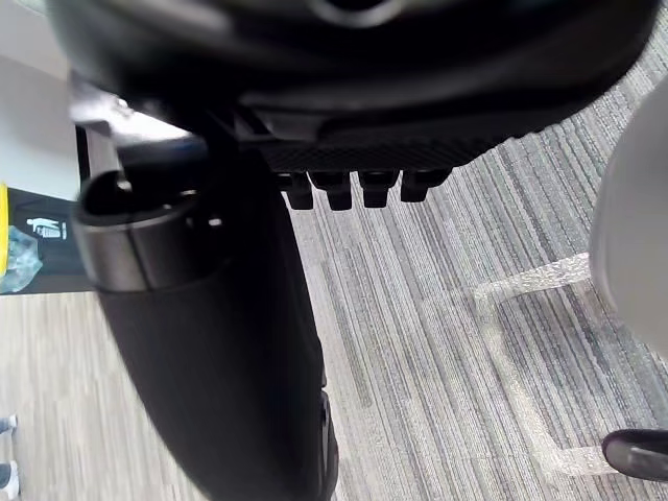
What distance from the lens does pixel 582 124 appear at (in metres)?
0.511

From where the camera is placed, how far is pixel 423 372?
0.631 m

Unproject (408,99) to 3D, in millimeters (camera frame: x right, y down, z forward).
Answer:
(10, -24, 48)

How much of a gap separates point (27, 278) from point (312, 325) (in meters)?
1.510

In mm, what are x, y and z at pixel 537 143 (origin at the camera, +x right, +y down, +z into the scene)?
(340, -193, 545)

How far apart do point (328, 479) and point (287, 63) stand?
3.83 inches

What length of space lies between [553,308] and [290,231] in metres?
0.585

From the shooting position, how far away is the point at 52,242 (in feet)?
3.563

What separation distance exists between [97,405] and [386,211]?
1558 millimetres

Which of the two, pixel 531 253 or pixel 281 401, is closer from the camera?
pixel 281 401

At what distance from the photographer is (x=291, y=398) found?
60mm

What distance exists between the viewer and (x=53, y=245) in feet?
3.580

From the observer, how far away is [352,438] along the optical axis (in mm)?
708

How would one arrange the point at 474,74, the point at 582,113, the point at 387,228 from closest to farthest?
1. the point at 474,74
2. the point at 582,113
3. the point at 387,228

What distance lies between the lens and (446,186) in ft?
2.059

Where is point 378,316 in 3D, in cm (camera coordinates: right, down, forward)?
(8.2, 13.8, 69.2)

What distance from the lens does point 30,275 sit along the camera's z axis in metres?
1.098

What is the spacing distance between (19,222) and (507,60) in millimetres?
1460

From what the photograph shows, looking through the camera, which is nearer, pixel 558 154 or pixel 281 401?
pixel 281 401

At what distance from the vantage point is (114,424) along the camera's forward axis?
1277 mm

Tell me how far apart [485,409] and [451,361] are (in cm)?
9.6

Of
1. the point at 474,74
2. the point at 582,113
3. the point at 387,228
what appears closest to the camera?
the point at 474,74

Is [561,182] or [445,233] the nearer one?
[561,182]
